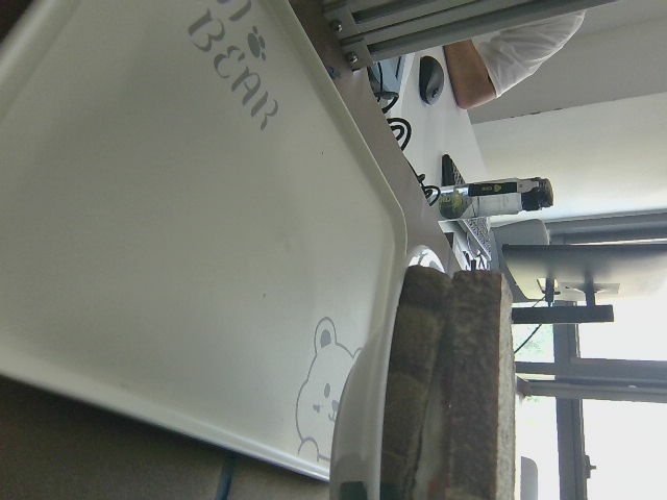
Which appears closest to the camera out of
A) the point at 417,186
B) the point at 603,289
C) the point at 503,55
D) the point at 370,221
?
the point at 370,221

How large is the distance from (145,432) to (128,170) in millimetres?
117

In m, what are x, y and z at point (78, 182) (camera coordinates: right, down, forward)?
(-0.103, -0.028, 0.196)

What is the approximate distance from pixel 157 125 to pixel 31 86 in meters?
0.06

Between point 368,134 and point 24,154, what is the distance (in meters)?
0.34

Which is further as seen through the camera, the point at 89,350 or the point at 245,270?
the point at 245,270

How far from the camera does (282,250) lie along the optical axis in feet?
1.06

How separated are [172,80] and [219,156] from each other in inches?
1.84

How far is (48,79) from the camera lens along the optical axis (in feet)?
0.61

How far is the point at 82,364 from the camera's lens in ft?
0.62

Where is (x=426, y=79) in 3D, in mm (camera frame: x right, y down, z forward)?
(199, -372, 1040)

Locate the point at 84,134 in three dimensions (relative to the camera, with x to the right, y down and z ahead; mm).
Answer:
(-103, -49, 199)

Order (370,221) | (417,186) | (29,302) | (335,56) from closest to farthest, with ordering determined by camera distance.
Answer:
(29,302) < (335,56) < (370,221) < (417,186)

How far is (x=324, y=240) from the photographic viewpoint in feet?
1.23

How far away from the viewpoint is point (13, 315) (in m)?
0.17

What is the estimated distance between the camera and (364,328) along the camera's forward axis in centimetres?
42.7

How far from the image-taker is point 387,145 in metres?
0.52

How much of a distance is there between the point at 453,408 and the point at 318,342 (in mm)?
208

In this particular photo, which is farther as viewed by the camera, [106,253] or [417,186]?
[417,186]

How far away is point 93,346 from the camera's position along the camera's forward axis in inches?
7.61

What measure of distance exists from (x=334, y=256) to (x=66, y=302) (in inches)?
8.89

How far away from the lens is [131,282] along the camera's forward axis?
214mm

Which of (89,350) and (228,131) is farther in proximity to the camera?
(228,131)
